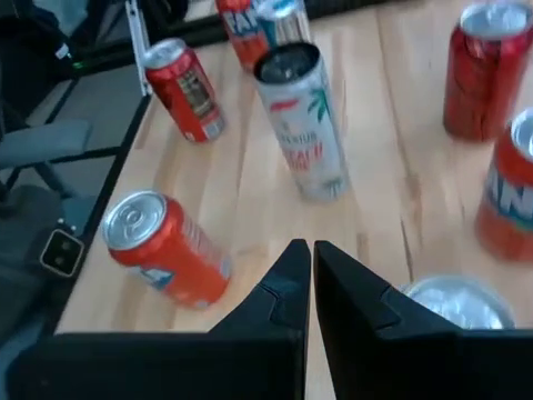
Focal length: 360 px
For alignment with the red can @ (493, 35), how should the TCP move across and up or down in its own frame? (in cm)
15.5 cm right / 7.7 cm up
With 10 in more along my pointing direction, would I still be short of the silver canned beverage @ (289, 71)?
no
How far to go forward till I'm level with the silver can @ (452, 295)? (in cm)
roughly 5.4 cm
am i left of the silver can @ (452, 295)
yes
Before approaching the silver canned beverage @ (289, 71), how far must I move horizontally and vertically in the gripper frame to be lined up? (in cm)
0.7 cm left / 4.9 cm up
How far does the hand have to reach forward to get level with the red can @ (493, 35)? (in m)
roughly 0.215 m
